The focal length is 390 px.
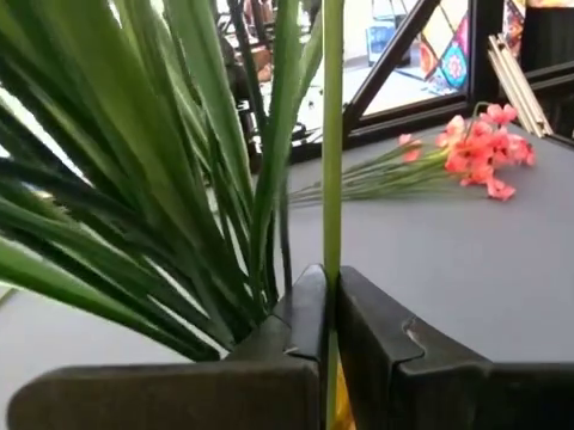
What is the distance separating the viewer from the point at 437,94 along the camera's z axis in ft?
1.988

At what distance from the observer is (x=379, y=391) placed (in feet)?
0.213

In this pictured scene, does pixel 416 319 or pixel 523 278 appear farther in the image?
pixel 523 278

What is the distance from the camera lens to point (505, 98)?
1.692ft

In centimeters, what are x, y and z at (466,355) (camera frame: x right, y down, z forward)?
(2.8, 2.2, 5.9)

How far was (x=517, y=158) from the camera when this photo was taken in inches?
15.25

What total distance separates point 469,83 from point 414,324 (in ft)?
1.870

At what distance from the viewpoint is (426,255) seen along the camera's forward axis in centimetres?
31.9

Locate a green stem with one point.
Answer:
(330, 179)

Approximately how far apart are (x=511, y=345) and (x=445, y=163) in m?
0.217

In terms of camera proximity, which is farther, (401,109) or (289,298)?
(401,109)

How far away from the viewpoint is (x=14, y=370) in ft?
0.988

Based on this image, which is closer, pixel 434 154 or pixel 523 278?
pixel 523 278

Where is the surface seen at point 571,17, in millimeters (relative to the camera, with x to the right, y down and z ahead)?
(1502, -1046, 1999)

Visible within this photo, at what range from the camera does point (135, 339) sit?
303 mm

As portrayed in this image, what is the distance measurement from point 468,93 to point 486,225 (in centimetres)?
29.6

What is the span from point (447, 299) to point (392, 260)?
0.194 feet

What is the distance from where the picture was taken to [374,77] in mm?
514
